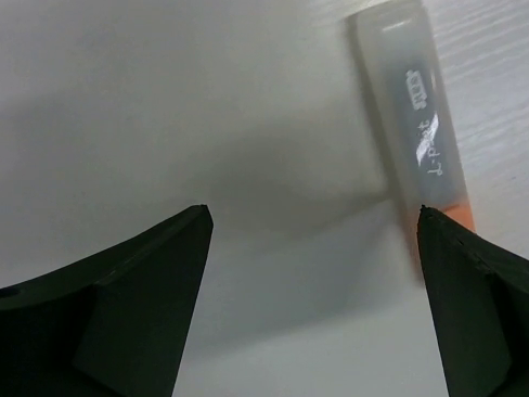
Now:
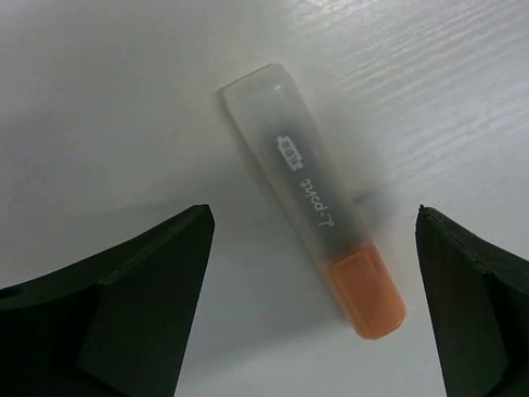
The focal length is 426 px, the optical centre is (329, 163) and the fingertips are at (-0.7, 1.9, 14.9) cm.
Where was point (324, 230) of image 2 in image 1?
[432, 178]
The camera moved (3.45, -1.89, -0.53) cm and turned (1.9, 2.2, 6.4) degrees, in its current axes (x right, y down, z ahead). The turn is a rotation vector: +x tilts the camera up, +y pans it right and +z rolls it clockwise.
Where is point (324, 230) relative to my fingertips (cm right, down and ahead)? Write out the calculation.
Match in image 1: (432, 178)
Lens distortion: small
Without the rotation = (432, 178) rotated by (-1.9, -2.2, -6.4) degrees = (417, 181)
Shift in x = 417 - 324 = 93 px
Pixels from centre = 417 - 329 = 88 px
Depth = (focal length * move right - pixels from centre * move ahead) / shift = (426 * 3.45 - 88 * (-0.53)) / 93 = (1469.7 - (-46.64)) / 93 = 1516.34 / 93 = 16.3 cm
Right of the camera = (x - centre x) * depth / focal length = (324 - 329) * 16.3 / 426 = -0.2 cm
Down from the camera = (y - centre y) * depth / focal length = (230 - 163) * 16.3 / 426 = 2.6 cm
From the fingertips = (right, down, depth) - fingertips = (-0.2, 2.6, 16.3) - (-0.7, 1.9, 14.9) = (0.5, 0.7, 1.4) cm
Between the fingers? maybe
